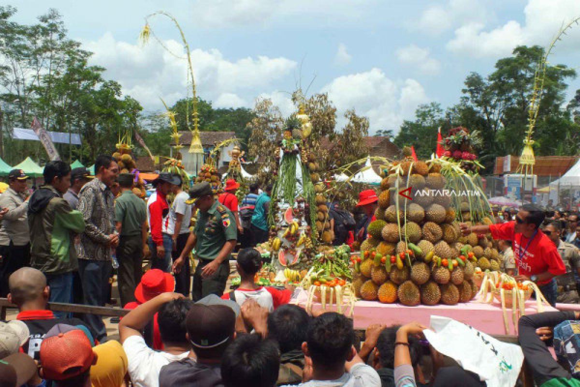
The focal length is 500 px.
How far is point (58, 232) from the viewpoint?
4.59 m

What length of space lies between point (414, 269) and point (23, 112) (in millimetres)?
34184

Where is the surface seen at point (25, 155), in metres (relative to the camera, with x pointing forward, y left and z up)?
(36.66, 19.35, 2.78)

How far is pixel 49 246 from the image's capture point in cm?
451

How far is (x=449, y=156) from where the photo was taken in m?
7.33

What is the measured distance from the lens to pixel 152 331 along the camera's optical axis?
10.3 feet

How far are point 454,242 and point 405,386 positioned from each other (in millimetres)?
2364

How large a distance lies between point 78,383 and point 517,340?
221 cm

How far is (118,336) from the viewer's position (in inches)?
220

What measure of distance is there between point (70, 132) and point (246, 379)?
31.7 meters

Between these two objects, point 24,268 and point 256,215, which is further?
point 256,215

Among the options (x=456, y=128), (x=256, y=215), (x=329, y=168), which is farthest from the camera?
(x=329, y=168)

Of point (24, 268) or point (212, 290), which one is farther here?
point (212, 290)

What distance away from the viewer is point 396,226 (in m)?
4.11

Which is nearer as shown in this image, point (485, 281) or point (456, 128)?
point (485, 281)

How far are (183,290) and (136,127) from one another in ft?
92.7

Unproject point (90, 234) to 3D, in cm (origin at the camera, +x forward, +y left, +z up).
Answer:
(501, 200, -41)

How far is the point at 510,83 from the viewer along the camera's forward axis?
38.9m

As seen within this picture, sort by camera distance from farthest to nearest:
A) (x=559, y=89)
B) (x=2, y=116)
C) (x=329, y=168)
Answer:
1. (x=559, y=89)
2. (x=2, y=116)
3. (x=329, y=168)

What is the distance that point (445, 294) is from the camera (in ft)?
13.2

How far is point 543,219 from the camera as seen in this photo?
464 cm

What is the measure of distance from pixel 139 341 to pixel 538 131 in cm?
4063

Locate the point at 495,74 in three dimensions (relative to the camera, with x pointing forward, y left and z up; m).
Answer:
(39.47, -16.22, 9.40)
